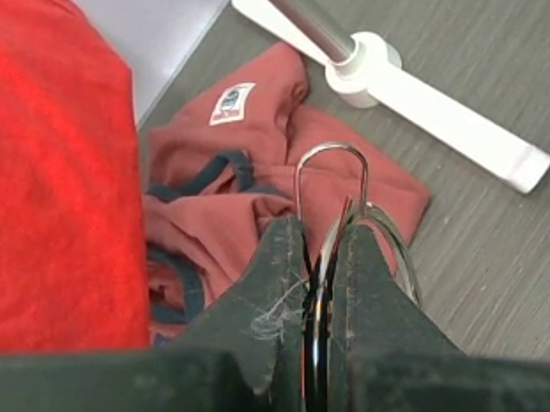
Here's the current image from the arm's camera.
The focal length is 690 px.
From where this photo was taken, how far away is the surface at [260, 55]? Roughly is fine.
63 cm

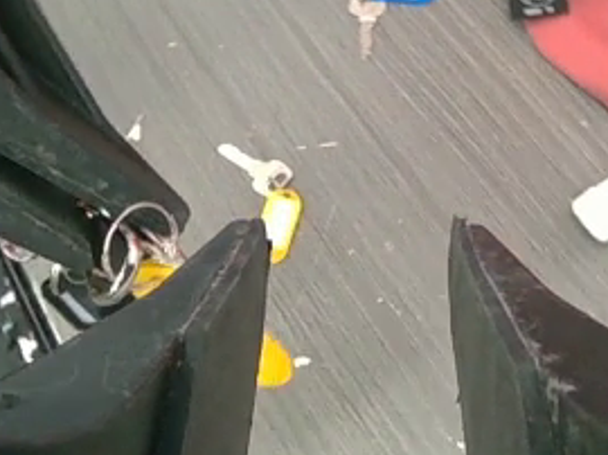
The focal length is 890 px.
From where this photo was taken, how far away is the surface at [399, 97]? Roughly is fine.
57 cm

